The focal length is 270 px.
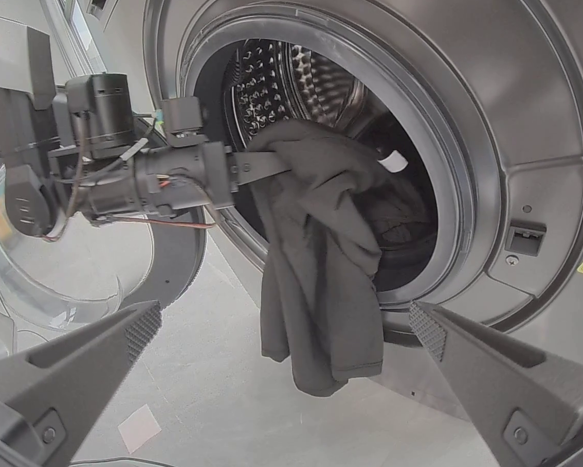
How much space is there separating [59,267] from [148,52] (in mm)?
408

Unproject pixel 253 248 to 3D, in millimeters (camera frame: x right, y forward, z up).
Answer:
(-62, 440, -26)

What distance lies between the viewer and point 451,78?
0.101 m

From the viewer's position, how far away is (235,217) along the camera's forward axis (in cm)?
39.6

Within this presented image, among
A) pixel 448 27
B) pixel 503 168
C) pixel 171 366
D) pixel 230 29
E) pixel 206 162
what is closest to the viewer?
pixel 448 27

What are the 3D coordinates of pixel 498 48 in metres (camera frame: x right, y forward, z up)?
(0.088, 0.076, 0.070)

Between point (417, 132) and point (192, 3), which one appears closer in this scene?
point (417, 132)

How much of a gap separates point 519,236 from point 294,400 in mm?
546

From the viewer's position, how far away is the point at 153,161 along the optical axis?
7.71 inches

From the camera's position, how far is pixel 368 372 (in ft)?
0.958

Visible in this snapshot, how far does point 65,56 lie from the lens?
6.991 feet

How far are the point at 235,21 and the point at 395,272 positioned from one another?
0.286m

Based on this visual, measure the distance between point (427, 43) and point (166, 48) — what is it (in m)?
0.251

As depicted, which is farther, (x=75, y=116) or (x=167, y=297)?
(x=167, y=297)

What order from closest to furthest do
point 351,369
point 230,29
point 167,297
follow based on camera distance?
point 230,29, point 351,369, point 167,297

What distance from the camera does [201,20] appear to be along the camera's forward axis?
162mm

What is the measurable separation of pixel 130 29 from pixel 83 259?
0.380 m

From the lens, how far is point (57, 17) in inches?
70.88

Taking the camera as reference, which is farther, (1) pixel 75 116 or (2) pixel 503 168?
(1) pixel 75 116

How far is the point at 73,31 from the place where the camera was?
1986mm

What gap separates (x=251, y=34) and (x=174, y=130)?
0.310ft

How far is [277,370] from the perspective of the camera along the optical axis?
1.963 ft

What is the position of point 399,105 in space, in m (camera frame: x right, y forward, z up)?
(0.059, 0.125, 0.065)
